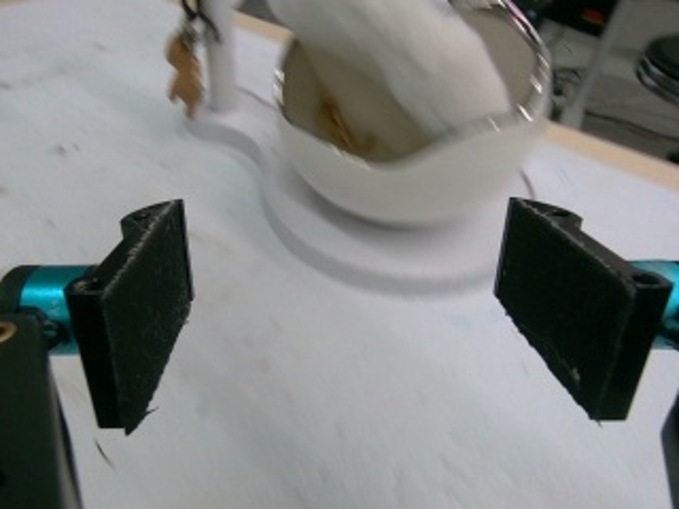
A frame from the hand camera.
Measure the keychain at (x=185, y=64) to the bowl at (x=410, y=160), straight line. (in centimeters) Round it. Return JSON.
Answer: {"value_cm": 19}
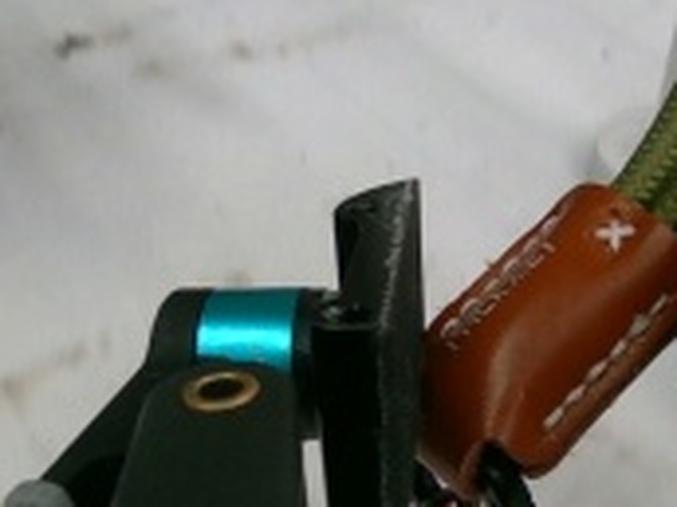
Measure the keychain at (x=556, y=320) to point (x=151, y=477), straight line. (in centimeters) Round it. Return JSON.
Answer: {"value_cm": 5}
